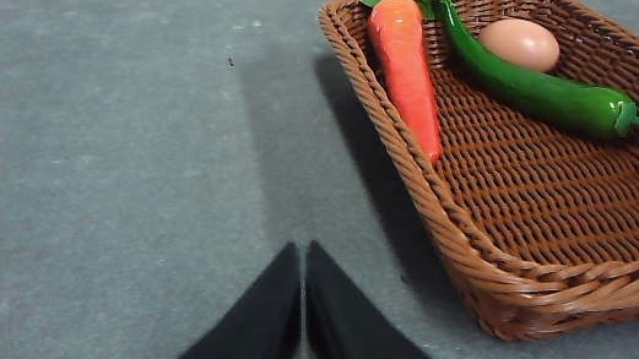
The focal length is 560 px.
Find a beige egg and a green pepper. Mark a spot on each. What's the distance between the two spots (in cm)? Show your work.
Beige egg: pixel (518, 43), depth ≈ 40.5 cm
Green pepper: pixel (528, 86), depth ≈ 36.9 cm
Gap in the image plane ≈ 3.4 cm
Depth gap = 40.5 - 36.9 = 3.6 cm
Total distance = √(gap in the image plane² + depth gap²) = √(3.4² + 3.6²) = 5.0 cm
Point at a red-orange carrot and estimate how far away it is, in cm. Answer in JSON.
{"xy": [407, 68], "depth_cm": 35.9}
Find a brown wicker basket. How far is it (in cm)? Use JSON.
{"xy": [552, 283], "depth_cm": 19.2}
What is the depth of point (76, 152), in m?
0.370
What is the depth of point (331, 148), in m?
0.372
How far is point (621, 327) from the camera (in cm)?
25.4
